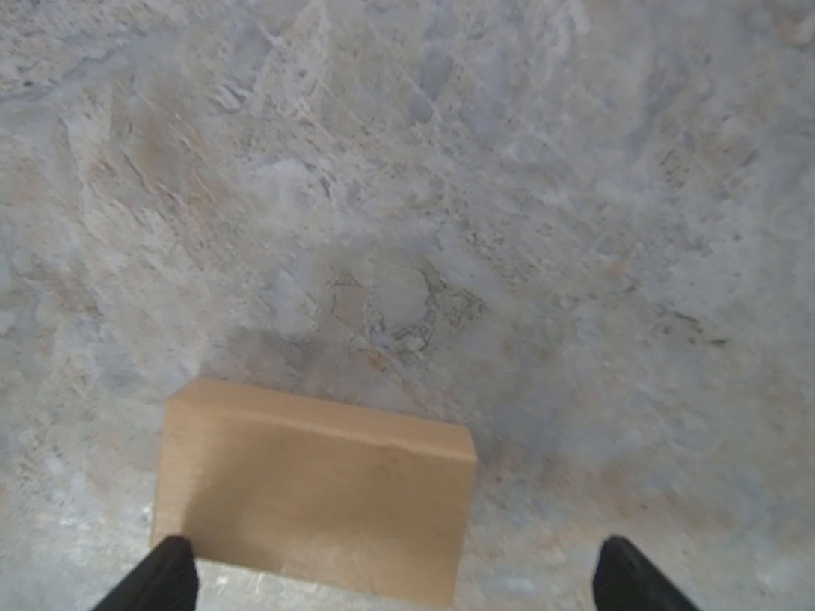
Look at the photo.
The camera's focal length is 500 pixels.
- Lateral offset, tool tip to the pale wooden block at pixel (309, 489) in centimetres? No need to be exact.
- 2 centimeters to the left.
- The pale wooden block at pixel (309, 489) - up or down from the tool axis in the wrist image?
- Up.
